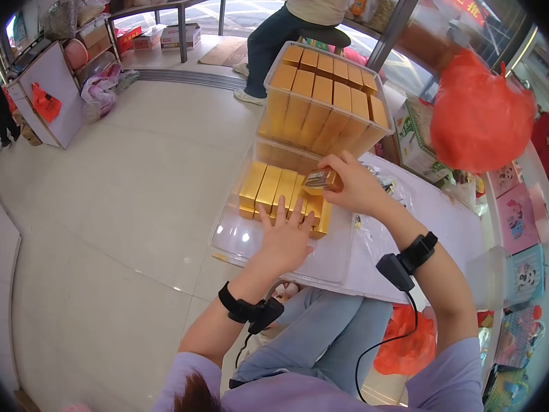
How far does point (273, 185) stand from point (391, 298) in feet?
1.522

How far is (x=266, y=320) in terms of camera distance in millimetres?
306

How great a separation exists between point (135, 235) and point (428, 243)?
109.1cm

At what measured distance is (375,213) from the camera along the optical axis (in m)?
0.296

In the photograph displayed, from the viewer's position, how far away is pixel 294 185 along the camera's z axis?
1.511ft

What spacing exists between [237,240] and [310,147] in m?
0.273

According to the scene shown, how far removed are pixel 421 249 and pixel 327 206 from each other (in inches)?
10.82

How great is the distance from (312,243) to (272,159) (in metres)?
0.232

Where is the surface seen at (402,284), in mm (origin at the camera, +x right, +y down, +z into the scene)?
(199, 120, 266)

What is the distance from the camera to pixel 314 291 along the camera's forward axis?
605 mm

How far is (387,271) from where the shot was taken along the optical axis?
278mm

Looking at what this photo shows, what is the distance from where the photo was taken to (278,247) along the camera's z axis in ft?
1.039

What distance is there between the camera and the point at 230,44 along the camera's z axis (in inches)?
67.80

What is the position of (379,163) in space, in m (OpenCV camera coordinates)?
(0.359, -0.146, 0.648)

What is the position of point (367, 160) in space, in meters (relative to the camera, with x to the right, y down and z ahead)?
(0.307, -0.151, 0.635)

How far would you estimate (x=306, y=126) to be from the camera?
38.5 centimetres

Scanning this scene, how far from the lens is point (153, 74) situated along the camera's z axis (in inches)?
52.54

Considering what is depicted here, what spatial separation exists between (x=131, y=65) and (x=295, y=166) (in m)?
2.595
